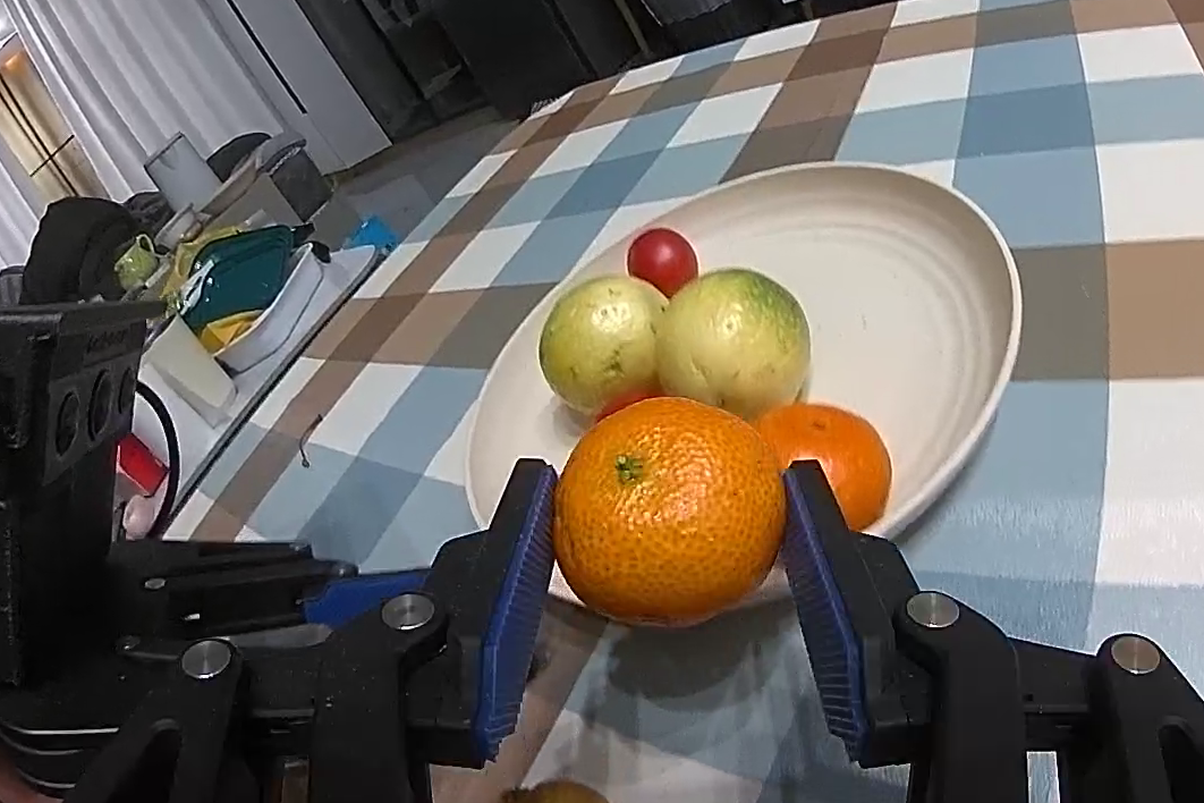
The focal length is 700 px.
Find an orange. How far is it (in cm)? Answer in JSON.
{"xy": [668, 509], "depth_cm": 10.6}
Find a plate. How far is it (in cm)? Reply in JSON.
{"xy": [901, 275], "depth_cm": 24.0}
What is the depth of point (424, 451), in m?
0.304
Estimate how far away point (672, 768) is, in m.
0.148
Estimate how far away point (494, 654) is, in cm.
7.2
